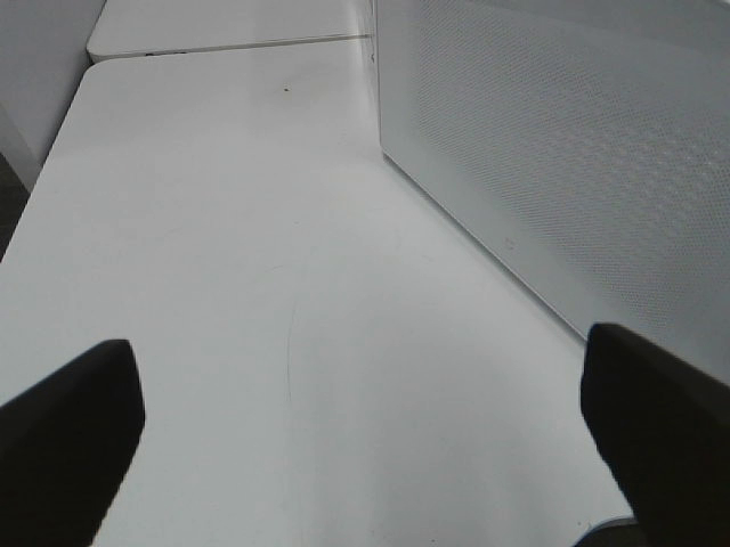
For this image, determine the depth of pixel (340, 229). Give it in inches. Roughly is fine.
19
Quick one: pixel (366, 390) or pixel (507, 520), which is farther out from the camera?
pixel (366, 390)
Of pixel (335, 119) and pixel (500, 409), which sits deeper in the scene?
pixel (335, 119)
